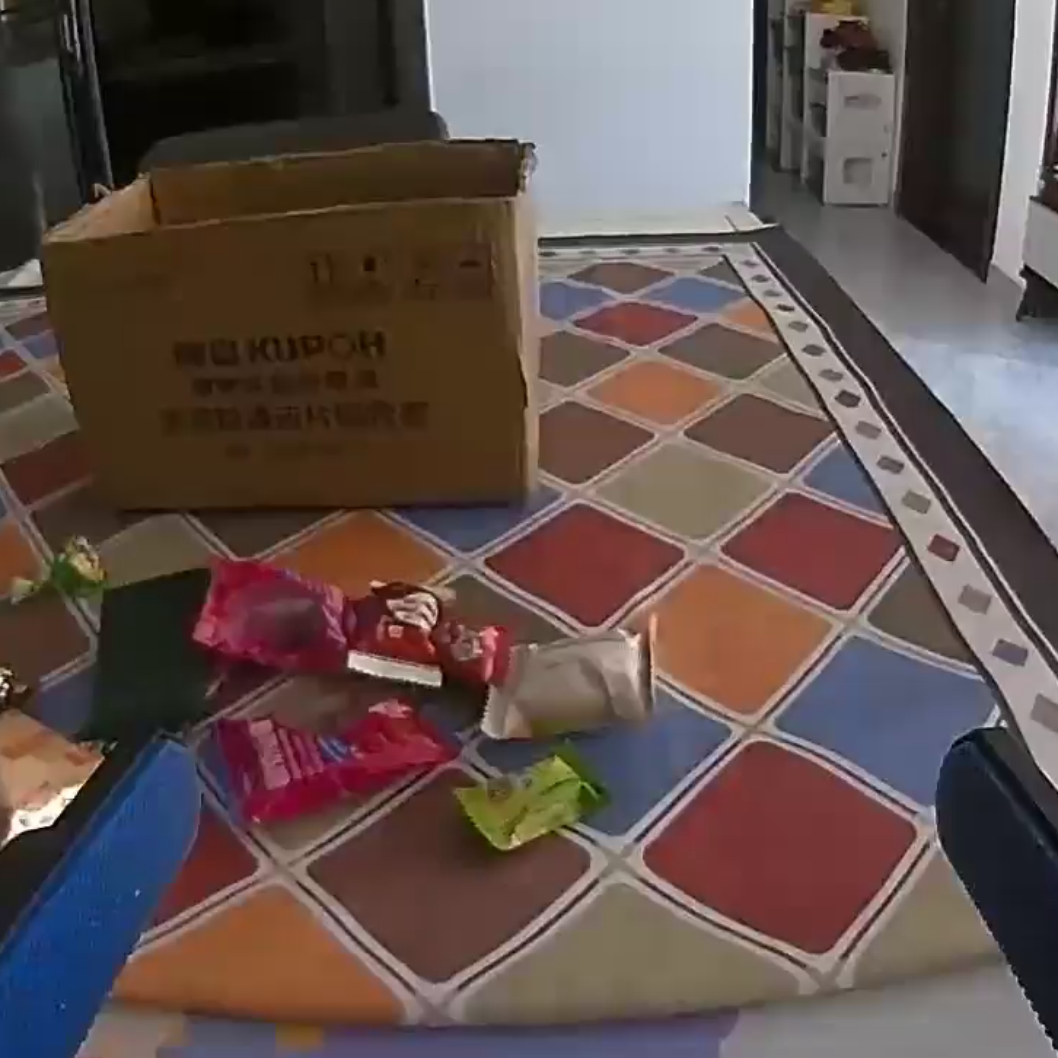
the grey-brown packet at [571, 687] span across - 3.3 centimeters
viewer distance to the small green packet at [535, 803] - 26.1 centimeters
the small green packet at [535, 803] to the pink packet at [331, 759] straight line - 6.9 centimeters
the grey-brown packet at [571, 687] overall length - 5.8 centimeters
